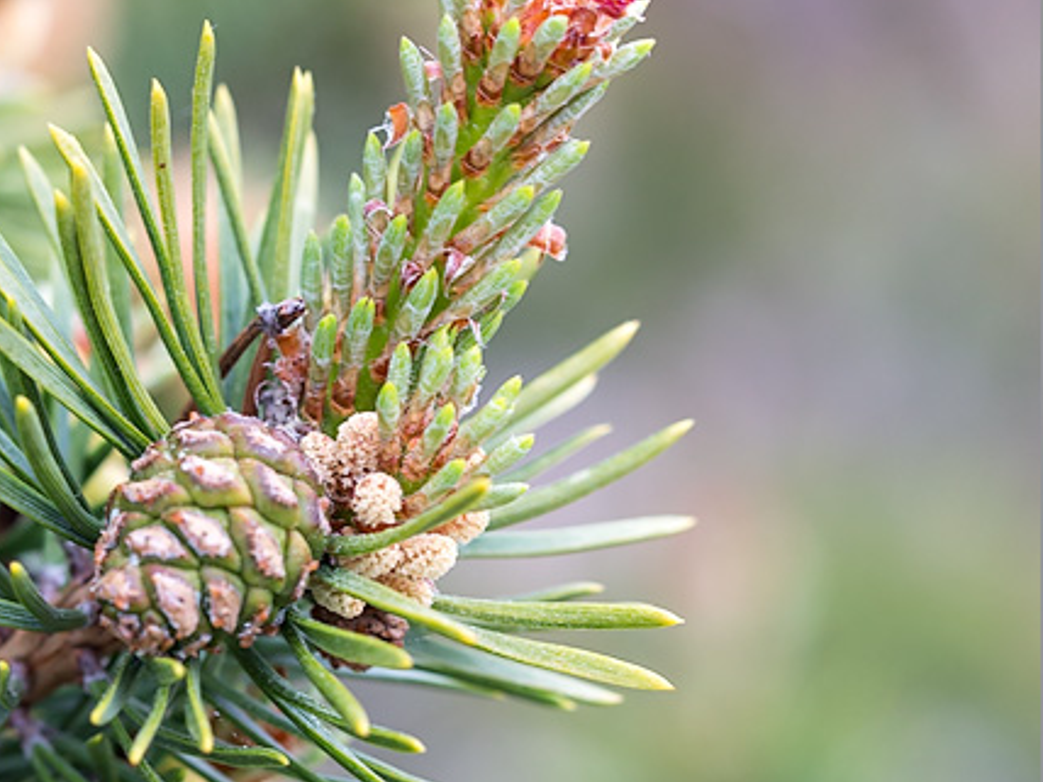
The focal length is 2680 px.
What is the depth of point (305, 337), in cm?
24.7
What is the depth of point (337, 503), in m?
0.241
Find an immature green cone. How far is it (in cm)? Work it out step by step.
Pixel: (208, 537)
Edge pixels: (123, 641), (288, 439)
Size in pixels = √((288 − 123)² + (641 − 439)²) = 261 px
Actual size ≈ 2.3 cm
Depth = focal length × actual size / size in pixels = 2680 × 2.3 / 261 = 23.6 cm
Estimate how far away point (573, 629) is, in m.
0.237
